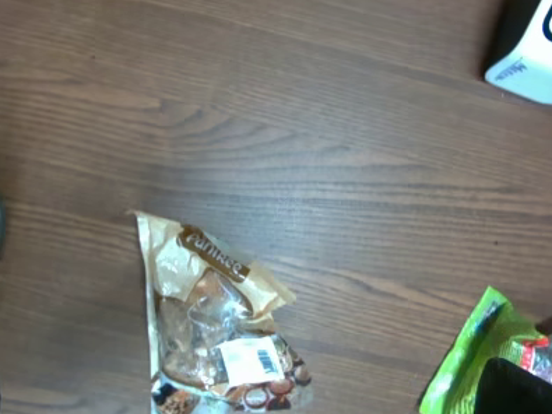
- How wide does the hand have to open to take the packet at (227,368)? Give it in cm. Digits only.
= 11.7
- Where along the depth axis is the packet at (227,368), counting from the camera? Give it in cm. Digits only.
= 39.2
